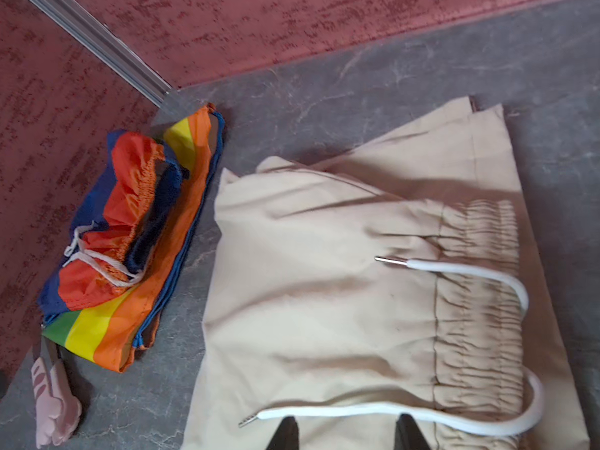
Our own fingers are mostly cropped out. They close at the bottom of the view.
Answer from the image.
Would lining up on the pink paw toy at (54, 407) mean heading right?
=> Nope
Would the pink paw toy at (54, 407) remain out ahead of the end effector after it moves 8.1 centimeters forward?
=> Yep
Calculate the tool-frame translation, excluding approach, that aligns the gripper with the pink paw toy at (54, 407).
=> 30.9 centimeters to the left / 23.1 centimeters down
